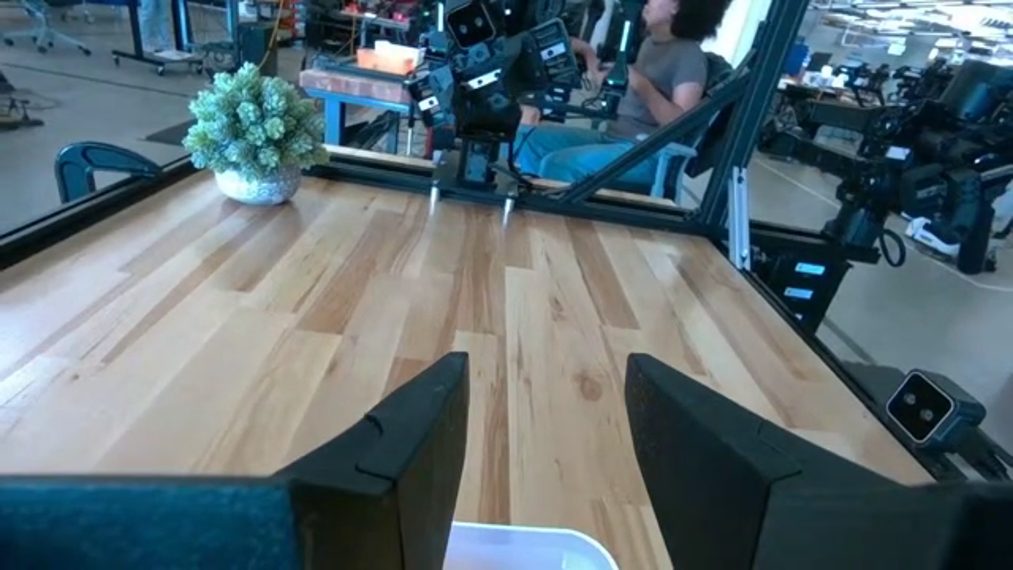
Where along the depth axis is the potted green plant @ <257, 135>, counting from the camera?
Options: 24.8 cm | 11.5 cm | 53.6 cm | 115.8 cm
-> 53.6 cm
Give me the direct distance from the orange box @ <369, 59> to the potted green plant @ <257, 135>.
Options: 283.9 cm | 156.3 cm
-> 156.3 cm
